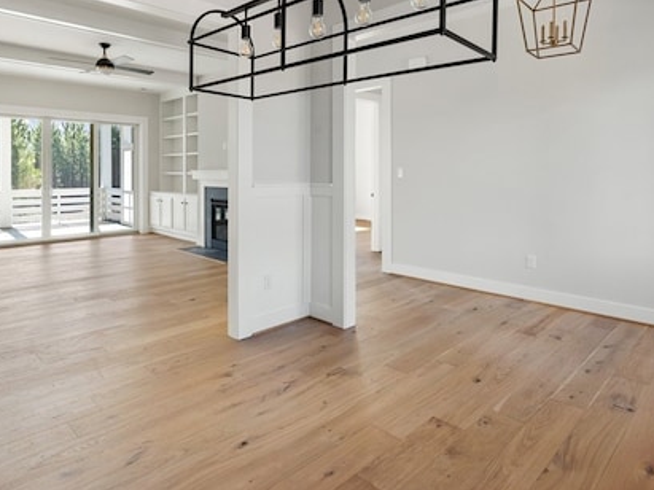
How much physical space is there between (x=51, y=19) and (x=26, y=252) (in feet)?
12.4

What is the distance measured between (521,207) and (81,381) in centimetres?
382

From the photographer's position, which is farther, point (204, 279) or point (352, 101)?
point (204, 279)

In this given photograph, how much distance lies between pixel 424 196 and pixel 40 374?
3.83 m

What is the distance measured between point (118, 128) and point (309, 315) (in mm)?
6707

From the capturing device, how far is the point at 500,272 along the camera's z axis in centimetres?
454

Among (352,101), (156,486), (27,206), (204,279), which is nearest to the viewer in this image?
(156,486)

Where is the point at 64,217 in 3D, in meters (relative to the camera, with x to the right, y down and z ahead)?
(-4.60, -0.51, 7.91)

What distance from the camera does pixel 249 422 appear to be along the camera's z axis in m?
2.25

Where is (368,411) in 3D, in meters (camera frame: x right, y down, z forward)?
(0.21, 0.82, 2.36)

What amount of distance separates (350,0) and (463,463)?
3.13 metres

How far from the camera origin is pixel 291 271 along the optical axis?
3.67 meters

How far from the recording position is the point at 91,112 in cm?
794

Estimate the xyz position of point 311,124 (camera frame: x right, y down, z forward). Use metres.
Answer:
(-0.13, -0.98, 3.64)

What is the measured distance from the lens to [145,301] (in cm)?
426

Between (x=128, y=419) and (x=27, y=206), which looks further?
(x=27, y=206)

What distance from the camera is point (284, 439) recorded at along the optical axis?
6.94 ft

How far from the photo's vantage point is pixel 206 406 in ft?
7.85

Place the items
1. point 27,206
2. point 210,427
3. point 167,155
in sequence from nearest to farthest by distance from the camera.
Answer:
point 210,427 → point 27,206 → point 167,155

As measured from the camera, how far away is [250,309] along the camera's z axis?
11.1 feet

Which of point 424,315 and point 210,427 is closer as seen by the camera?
point 210,427

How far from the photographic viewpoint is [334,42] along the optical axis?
10.8 ft

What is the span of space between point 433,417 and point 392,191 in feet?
11.2
